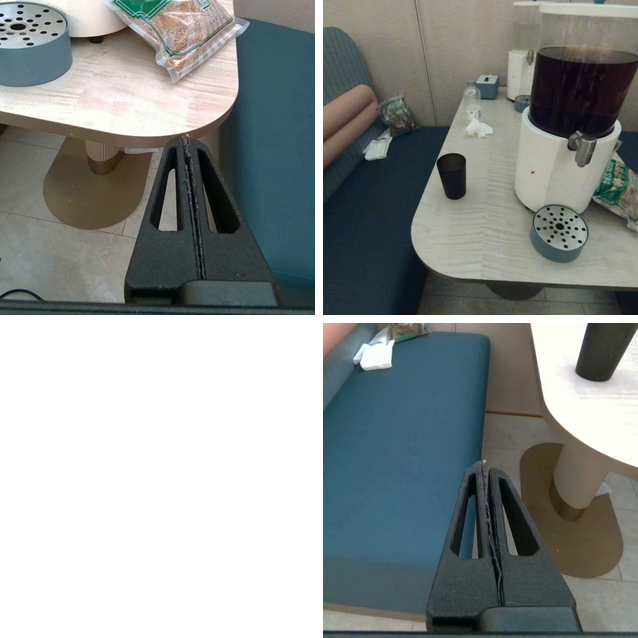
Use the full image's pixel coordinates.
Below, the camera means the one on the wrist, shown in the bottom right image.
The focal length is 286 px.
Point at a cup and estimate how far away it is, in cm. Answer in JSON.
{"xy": [603, 350], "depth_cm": 44.1}
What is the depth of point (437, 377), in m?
1.019
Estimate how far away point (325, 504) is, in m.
0.633
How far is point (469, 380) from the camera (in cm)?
100.7
